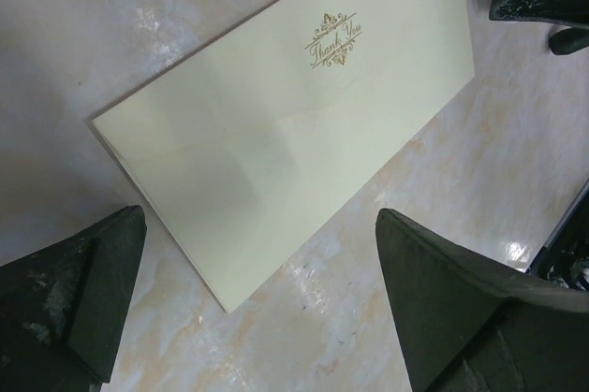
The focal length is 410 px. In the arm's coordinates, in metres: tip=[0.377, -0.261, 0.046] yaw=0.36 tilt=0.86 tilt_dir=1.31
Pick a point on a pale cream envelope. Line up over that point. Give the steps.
Pale cream envelope: pixel (254, 137)
Where the gripper would land: (218, 201)
Error right in the image ≈ 0.017 m
Error up in the image ≈ 0.027 m
Image right, in the arm's axes = (cos(yaw), sin(yaw)) = (cos(0.36), sin(0.36)) = (0.936, 0.352)
Image up, in the arm's axes = (-sin(yaw), cos(yaw)) = (-0.352, 0.936)
Move = error right · image right + error up · image up = 0.017 · (0.936, 0.352) + 0.027 · (-0.352, 0.936) = (0.006, 0.031) m
New position = tip + move = (0.377, -0.261) + (0.006, 0.031) = (0.383, -0.230) m
Distance to move = √(0.006² + 0.031²) = 0.032 m
Lined up before moving (within 0.02 m)? 0.032 ≥ 0.02, so no
